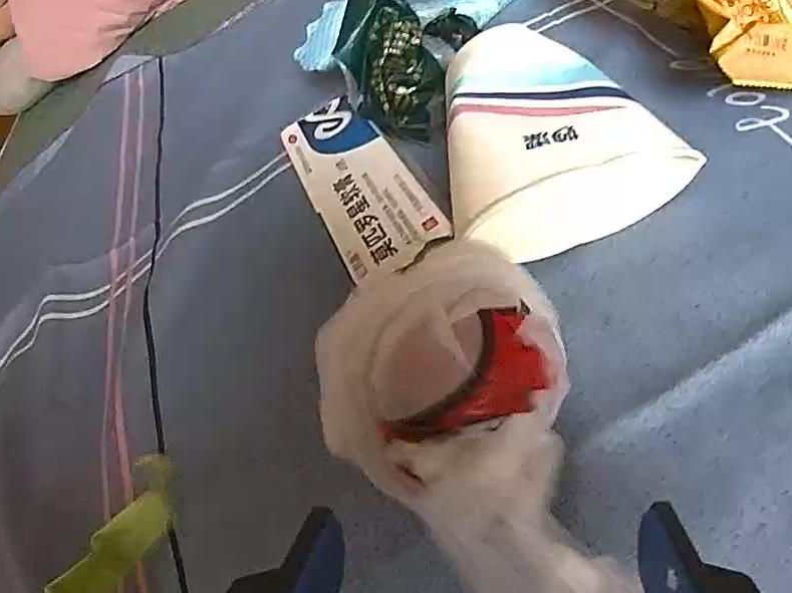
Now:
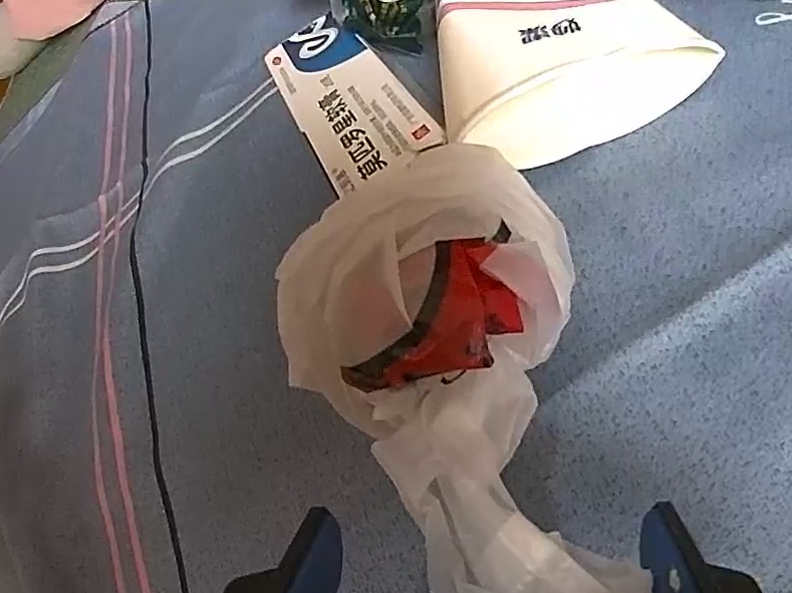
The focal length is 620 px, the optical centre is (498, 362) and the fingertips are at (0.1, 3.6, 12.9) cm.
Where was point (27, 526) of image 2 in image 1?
[32, 556]
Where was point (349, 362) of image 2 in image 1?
[399, 415]
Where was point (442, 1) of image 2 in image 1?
[453, 101]
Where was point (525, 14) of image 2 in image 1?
[529, 119]
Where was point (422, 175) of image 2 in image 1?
[443, 262]
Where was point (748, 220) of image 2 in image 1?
[719, 315]
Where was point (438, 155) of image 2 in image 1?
[449, 247]
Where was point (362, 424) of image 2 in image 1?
[388, 486]
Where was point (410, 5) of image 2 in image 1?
[421, 97]
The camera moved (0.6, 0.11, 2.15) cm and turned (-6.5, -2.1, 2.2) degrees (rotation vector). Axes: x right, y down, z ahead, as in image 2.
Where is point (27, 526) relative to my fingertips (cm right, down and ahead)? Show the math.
Same point in image 1: (32, 556)
Lens distortion: significant, but it mostly cancels in the depth
With the camera's turn undone = (32, 556) rotated by (6.5, 2.1, -2.2) degrees = (85, 493)
Shift in x = 85 − 27 = 58 px
Pixels from centre = 85 − 498 = -413 px
Depth = (focal length × move right − pixels from centre × move ahead) / shift = (620 × 0.6 − (-413) × 2.15) / 58 = (372 − (-887.95)) / 58 = 1259.95 / 58 = 21.7 cm
Right of the camera ≈ -21.7 cm
Down from the camera ≈ 7.6 cm
Offset = (right, down, depth) − fingertips = (-21.7, 7.6, 21.7) − (0.1, 3.6, 12.9) = (-21.8, 4.0, 8.8) cm
Is that point where the fingertips would close? no
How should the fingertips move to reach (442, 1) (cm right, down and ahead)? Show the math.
Same point in image 1: (453, 101)
Lens distortion: too large to triangulate
Estimated depth ≈ 17.8 cm
Right of the camera ≈ -1.8 cm
Down from the camera ≈ -11.9 cm
Offset = (right, down, depth) − fingertips = (-1.8, -11.9, 17.8) − (0.1, 3.6, 12.9) = (-1.9, -15.5, 4.9) cm
Is that point where the fingertips would close? no
